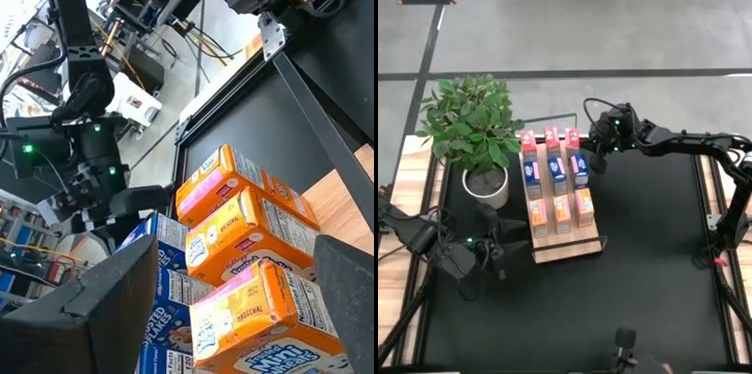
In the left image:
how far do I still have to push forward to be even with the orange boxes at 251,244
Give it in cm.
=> 11.1 centimeters.
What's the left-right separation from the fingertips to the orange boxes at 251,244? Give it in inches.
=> Right by 0.8 inches.
